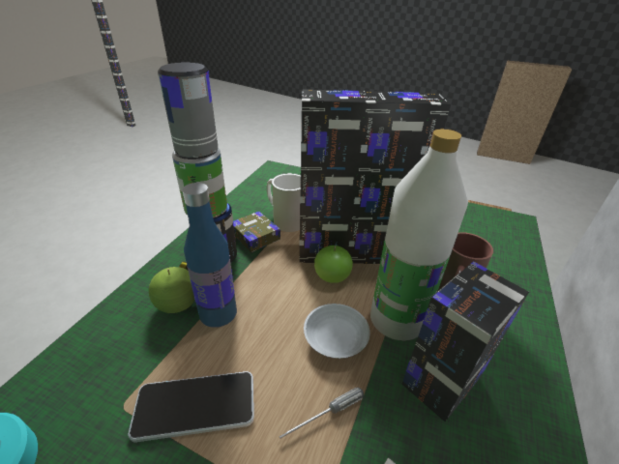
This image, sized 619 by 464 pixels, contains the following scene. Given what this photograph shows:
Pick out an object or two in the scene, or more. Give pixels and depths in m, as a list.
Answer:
- phone [192,406]: 0.443 m
- box [460,336]: 0.371 m
- bowl [337,331]: 0.547 m

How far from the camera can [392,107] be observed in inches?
19.80

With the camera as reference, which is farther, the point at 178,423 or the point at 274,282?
the point at 274,282

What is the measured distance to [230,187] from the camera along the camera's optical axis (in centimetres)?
239.4

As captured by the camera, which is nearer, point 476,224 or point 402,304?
point 402,304

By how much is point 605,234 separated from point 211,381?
2.677ft

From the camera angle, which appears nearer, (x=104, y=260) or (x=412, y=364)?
(x=412, y=364)

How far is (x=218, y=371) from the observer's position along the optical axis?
0.491 meters

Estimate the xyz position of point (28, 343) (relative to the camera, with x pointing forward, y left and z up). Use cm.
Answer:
(137.3, 109.4, -43.5)

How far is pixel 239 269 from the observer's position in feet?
2.165

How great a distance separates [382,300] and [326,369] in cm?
12.8

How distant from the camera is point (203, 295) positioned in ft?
1.668

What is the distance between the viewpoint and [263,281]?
0.634 meters

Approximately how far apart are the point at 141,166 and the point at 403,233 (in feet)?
8.504

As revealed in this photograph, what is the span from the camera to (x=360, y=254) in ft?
2.188

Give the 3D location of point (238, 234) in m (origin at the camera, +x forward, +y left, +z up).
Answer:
(0.716, 0.144, -0.005)

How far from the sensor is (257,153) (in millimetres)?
2843

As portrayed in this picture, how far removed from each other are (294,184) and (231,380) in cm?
42.5
